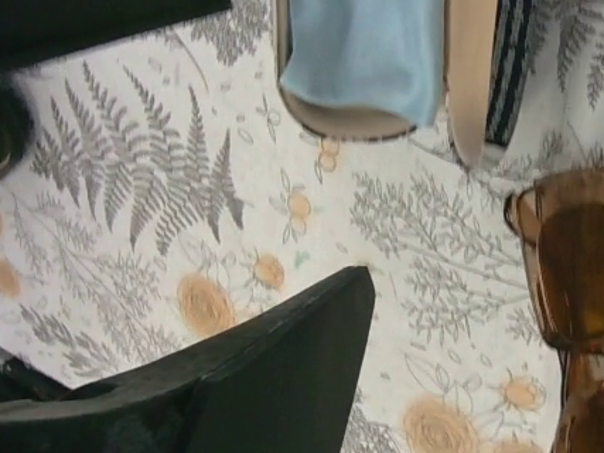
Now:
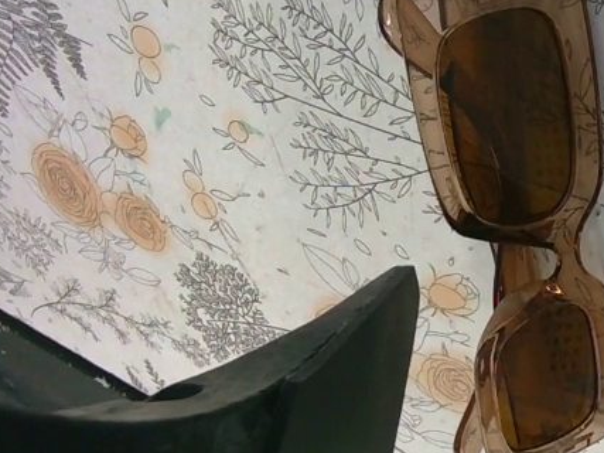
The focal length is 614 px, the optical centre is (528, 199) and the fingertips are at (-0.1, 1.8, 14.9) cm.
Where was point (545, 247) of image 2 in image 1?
[602, 355]
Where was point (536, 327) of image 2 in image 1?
[593, 419]
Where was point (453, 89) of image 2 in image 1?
[543, 251]
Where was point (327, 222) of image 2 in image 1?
[427, 338]
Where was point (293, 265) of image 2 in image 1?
[394, 371]
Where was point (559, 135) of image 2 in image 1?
out of view
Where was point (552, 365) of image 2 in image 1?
[601, 450]
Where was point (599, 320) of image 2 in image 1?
out of view
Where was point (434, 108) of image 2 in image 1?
[537, 267]
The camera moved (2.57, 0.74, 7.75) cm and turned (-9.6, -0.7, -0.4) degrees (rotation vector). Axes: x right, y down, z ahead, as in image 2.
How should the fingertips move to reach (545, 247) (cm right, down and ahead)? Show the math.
Match in image 1: (602, 355)
Lens distortion: small
Without the rotation = (602, 355) rotated by (9.6, 0.7, 0.4) degrees = (607, 250)
Disparity in x = 607 - 545 = 62 px
Pixels from centre = 607 - 528 = 79 px
Depth = (focal length * move right - pixels from centre * move ahead) / disparity = (614 * 2.57 - 79 * 7.75) / 62 = (1577.98 - 612.25) / 62 = 965.73 / 62 = 15.6 cm
Right of the camera = (x - centre x) * depth / focal length = (545 - 528) * 15.6 / 614 = 0.4 cm
Down from the camera = (y - centre y) * depth / focal length = (247 - 199) * 15.6 / 614 = 1.2 cm
From the fingertips = (right, down, depth) - fingertips = (0.4, 1.2, 15.6) - (-0.1, 1.8, 14.9) = (0.5, -0.6, 0.7) cm
Is that point where the fingertips would close? maybe
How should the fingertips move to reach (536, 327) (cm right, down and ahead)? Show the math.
Match in image 1: (593, 419)
Lens distortion: small
Without the rotation = (593, 419) rotated by (9.6, 0.7, 0.4) degrees = (596, 309)
Disparity in x = 596 - 536 = 60 px
Pixels from centre = 596 - 528 = 68 px
Depth = (focal length * move right - pixels from centre * move ahead) / disparity = (614 * 2.57 - 68 * 7.75) / 60 = (1577.98 - 527) / 60 = 1050.98 / 60 = 17.5 cm
Right of the camera = (x - centre x) * depth / focal length = (536 - 528) * 17.5 / 614 = 0.2 cm
Down from the camera = (y - centre y) * depth / focal length = (327 - 199) * 17.5 / 614 = 3.6 cm
From the fingertips = (right, down, depth) - fingertips = (0.2, 3.6, 17.5) - (-0.1, 1.8, 14.9) = (0.3, 1.8, 2.6) cm
Is that point where the fingertips would close? no
